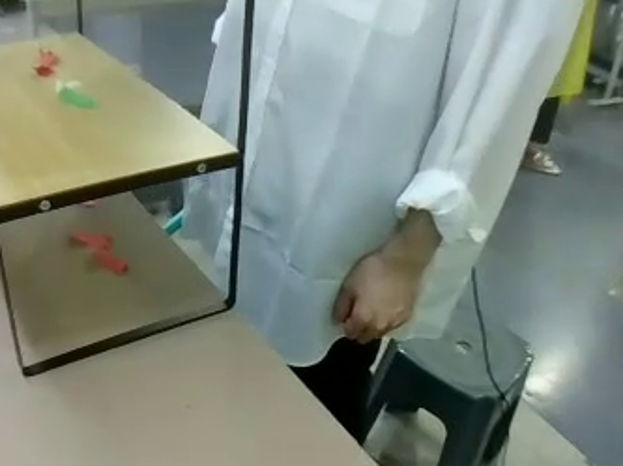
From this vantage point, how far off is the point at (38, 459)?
0.449 meters.
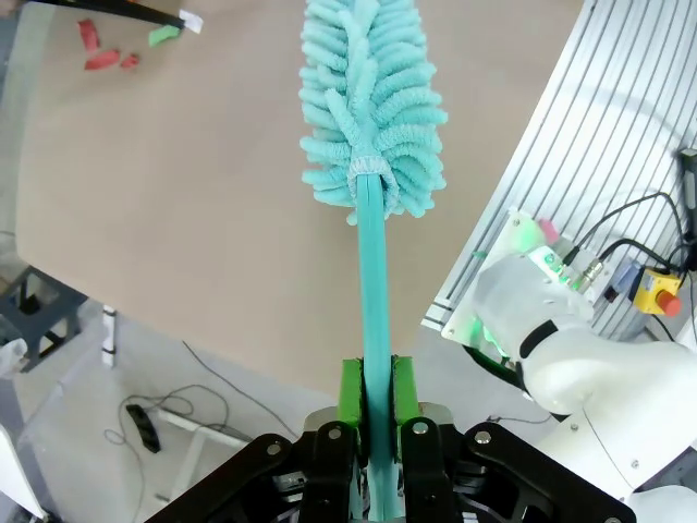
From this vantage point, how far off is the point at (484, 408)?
1.590 meters.
